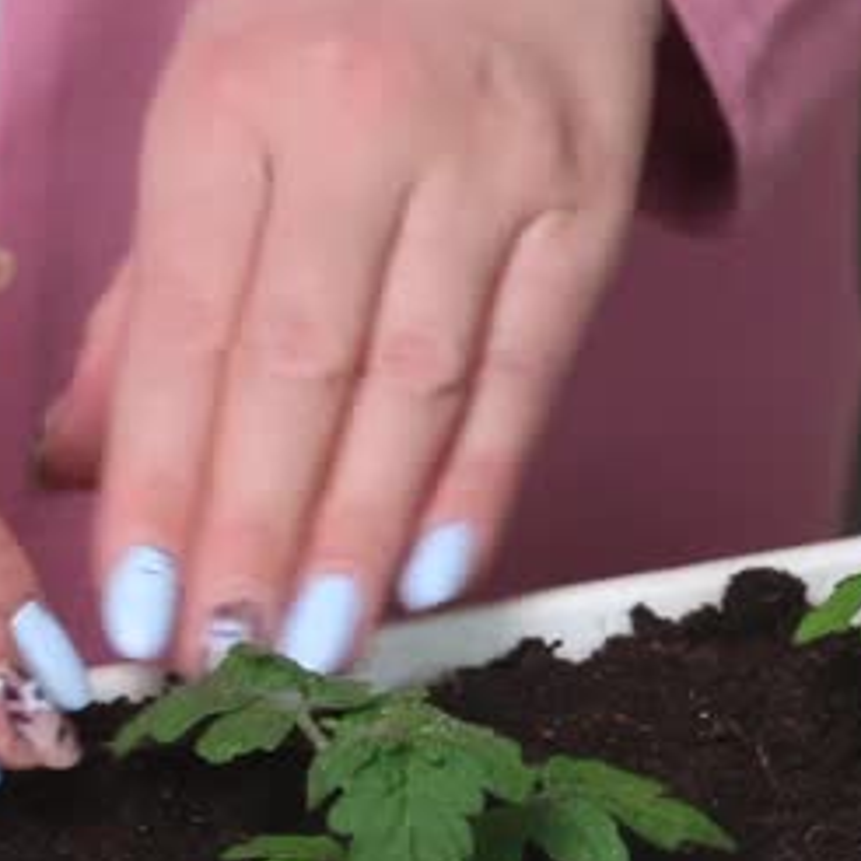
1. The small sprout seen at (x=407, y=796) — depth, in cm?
62.5
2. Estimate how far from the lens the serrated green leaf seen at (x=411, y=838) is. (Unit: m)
0.622
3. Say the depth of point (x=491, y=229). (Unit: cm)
72.8
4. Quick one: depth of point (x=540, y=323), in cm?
73.6
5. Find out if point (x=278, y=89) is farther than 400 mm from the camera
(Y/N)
Y
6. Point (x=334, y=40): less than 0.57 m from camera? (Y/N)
N
